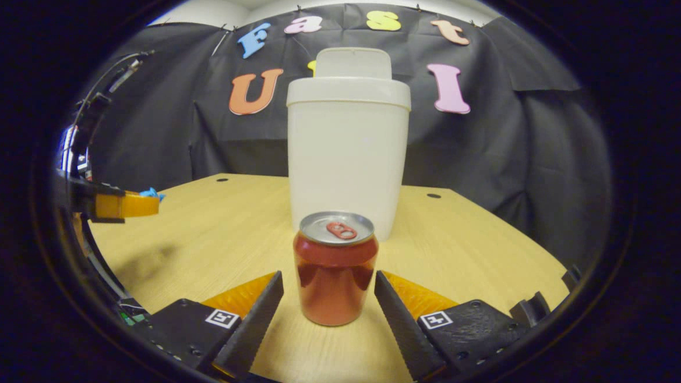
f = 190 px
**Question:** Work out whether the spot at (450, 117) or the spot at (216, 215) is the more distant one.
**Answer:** the spot at (450, 117)

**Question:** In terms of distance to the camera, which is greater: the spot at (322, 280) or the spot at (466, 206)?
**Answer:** the spot at (466, 206)

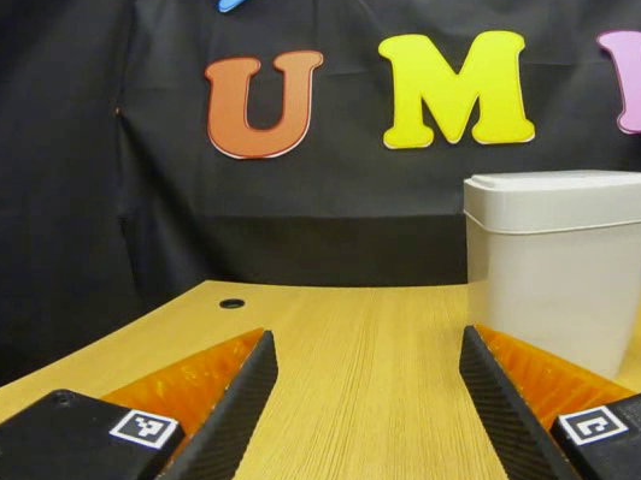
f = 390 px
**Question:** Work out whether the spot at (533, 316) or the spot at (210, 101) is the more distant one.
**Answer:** the spot at (210, 101)

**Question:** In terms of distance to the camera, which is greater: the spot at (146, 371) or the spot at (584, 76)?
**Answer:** the spot at (584, 76)

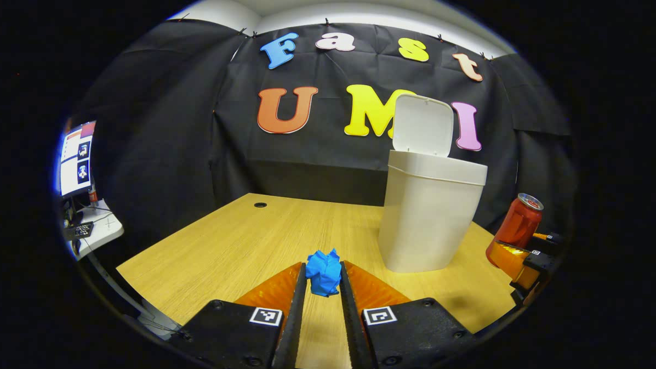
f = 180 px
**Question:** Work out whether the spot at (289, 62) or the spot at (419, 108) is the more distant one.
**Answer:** the spot at (289, 62)

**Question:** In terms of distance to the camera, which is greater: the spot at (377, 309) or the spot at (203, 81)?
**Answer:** the spot at (203, 81)

